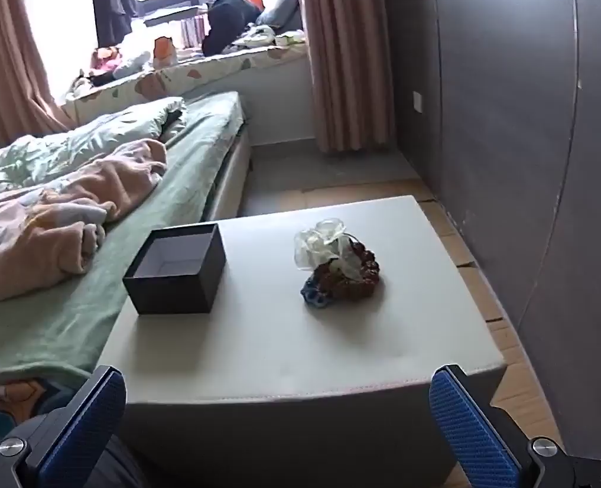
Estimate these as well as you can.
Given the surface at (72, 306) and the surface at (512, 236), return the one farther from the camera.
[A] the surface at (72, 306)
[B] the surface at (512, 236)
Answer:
[B]
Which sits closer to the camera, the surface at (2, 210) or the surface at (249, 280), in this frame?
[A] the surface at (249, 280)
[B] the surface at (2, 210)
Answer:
[A]
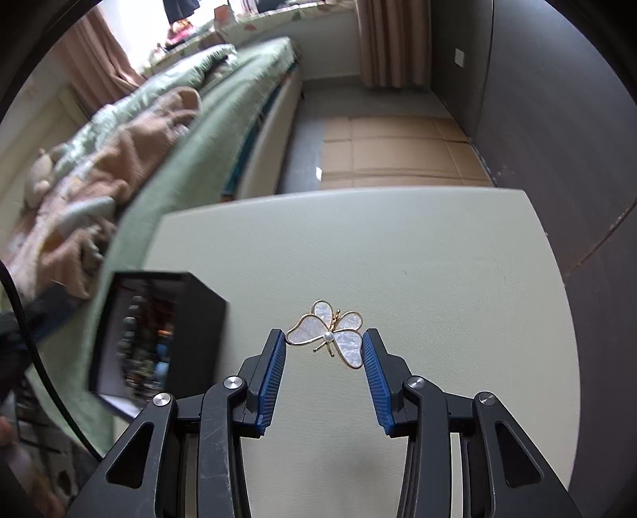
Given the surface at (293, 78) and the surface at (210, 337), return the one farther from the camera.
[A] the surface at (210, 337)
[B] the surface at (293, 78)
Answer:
[B]
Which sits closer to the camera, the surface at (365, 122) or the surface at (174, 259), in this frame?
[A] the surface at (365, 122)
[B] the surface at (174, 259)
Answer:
[B]
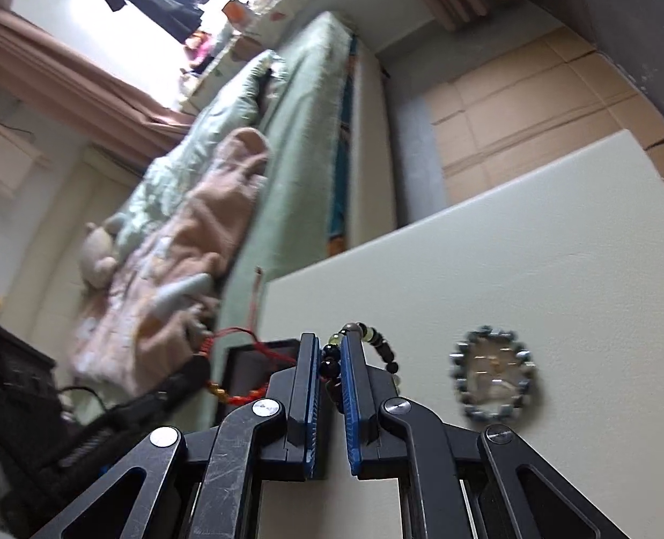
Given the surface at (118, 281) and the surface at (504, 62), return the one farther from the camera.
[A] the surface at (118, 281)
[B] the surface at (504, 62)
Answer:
[A]
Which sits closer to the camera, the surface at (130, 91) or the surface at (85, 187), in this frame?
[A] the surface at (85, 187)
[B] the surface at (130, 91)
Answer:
[B]
